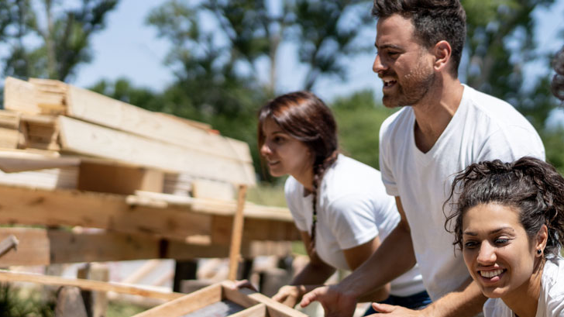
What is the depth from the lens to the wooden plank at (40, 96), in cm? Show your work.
Edges: (3, 94), (66, 98)
True size across the view ≈ 38.9 cm
Apparent size = √((66 − 3)² + (98 − 94)²) = 63 px
Focal length ≈ 790 px
Depth = focal length × true size / apparent size = 790 × 38.9 / 63 = 487.8 cm
